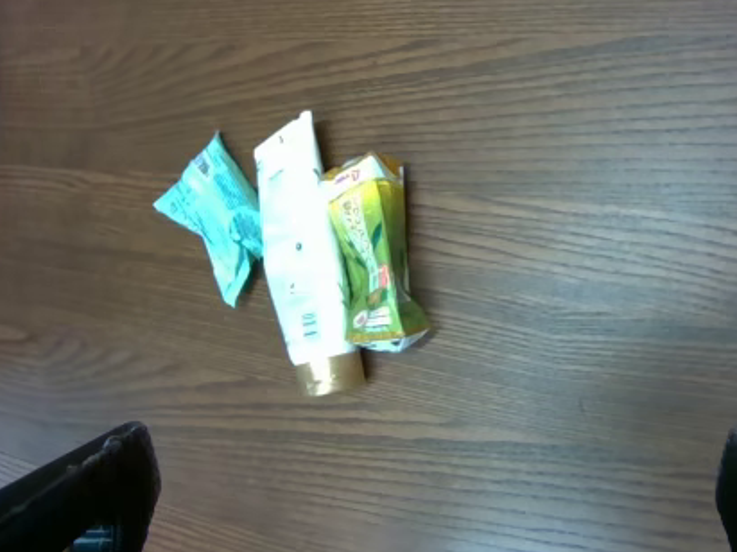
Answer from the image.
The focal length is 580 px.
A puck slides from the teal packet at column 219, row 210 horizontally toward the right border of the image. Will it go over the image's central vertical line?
yes
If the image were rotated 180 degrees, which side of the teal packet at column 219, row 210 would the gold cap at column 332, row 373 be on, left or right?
left
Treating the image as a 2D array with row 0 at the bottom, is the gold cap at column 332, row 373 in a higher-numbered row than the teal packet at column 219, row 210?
no
